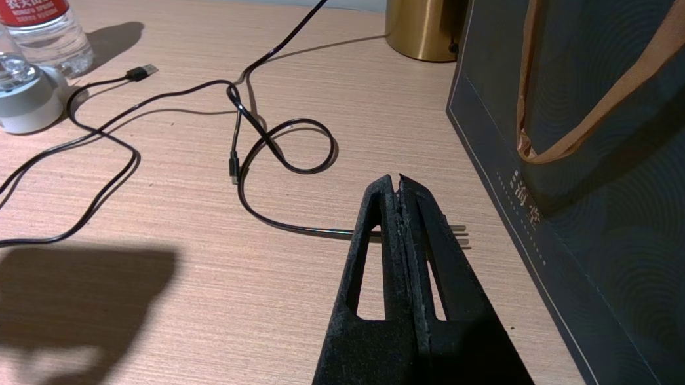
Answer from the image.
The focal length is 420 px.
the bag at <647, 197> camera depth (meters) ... 0.18
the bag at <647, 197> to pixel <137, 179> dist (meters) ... 0.37
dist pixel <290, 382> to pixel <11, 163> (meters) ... 0.33
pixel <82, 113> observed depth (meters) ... 0.44
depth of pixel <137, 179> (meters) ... 0.37
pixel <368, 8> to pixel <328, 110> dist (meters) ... 0.24
